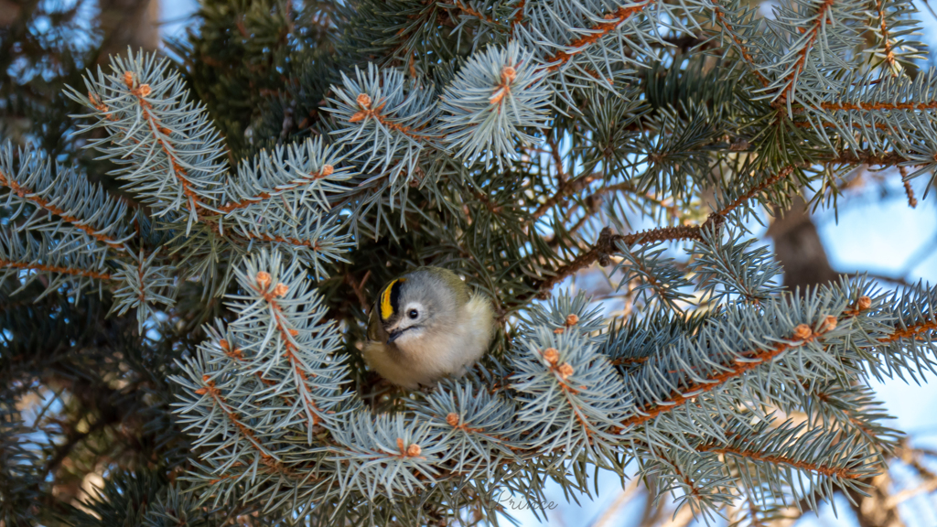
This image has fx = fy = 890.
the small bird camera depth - 35.8 cm
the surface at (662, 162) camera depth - 30.4 cm
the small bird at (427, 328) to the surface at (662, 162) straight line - 11.5 cm
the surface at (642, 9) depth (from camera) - 23.8 cm
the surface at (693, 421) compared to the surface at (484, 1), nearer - the surface at (693, 421)
